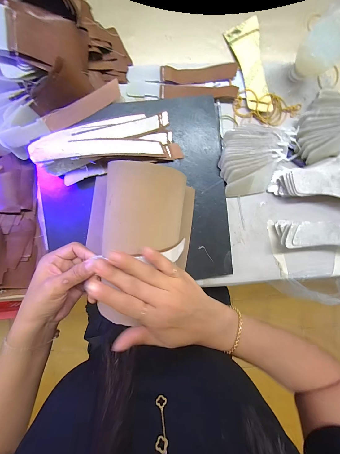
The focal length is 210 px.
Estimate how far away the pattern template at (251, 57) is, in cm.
36.0
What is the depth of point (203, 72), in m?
0.356
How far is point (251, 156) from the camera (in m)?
0.333
